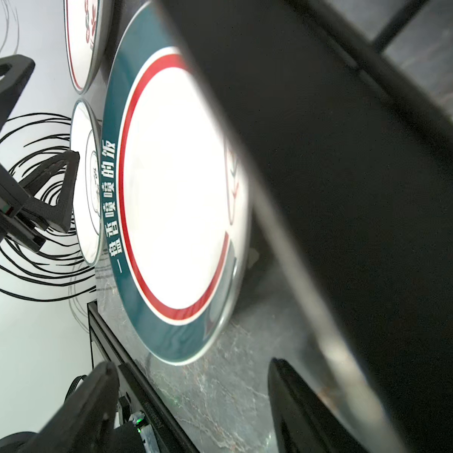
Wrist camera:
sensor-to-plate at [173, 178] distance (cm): 16.1
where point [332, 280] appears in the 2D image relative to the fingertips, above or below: above
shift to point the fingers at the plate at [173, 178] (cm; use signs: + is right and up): -1.3, 4.1
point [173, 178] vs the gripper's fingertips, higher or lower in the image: higher
